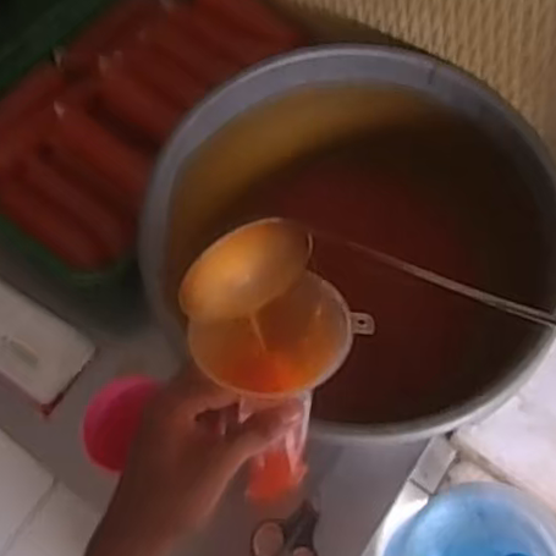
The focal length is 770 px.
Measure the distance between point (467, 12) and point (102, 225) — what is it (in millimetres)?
422

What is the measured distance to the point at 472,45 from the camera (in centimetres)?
69.2

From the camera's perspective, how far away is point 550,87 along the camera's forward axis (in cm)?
67.5

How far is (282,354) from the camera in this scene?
50.2 cm

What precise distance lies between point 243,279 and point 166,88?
0.45m

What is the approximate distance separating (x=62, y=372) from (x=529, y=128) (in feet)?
1.67

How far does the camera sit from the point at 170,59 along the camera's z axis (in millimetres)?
834

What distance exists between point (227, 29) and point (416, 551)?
0.92 m

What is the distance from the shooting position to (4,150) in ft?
2.67

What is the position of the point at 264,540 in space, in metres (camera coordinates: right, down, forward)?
(-0.010, 0.230, 0.728)

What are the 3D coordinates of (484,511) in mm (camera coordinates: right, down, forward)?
(332, 368, 1272)

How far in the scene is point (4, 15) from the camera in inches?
38.36

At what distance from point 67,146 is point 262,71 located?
23.1cm

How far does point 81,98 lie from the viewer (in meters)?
0.83

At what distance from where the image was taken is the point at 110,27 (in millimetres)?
849

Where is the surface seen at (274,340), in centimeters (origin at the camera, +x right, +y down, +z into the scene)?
(-0.2, 3.8, 50.0)

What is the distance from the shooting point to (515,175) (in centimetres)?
73.7
